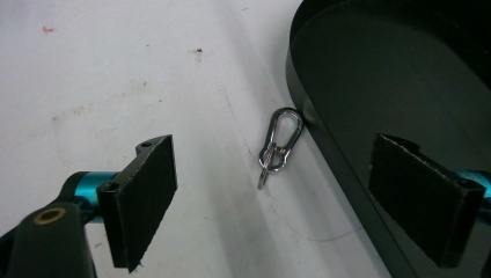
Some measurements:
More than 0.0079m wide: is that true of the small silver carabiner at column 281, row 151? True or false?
true
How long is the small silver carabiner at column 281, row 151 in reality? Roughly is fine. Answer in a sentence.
The longest measurement of the small silver carabiner at column 281, row 151 is around 5cm.
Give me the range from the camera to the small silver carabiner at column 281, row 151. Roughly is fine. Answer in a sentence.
The distance between the lens and the small silver carabiner at column 281, row 151 is 17cm.
